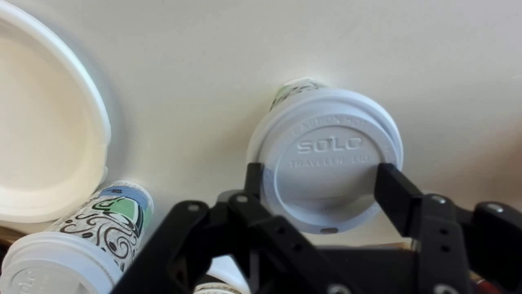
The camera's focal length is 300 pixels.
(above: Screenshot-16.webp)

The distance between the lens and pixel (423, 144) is 30.3 centimeters.
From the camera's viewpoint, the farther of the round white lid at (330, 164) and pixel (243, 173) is pixel (243, 173).
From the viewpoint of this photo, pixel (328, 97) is 15.1 centimeters away.
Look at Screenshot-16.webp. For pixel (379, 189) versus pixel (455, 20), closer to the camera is pixel (379, 189).
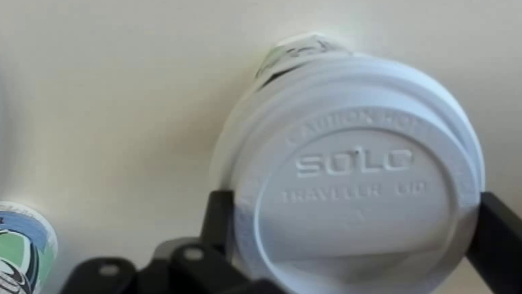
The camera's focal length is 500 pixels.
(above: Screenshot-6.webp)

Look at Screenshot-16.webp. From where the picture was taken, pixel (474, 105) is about 28.5 centimeters away.
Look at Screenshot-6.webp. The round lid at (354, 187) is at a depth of 15.4 centimeters.
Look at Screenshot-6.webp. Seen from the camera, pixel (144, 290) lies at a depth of 11.2 centimeters.
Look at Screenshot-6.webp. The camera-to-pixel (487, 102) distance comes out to 29.6 centimeters.
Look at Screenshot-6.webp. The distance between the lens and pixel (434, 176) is 15.2 centimeters.
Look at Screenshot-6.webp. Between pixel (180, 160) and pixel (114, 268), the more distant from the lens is pixel (180, 160).
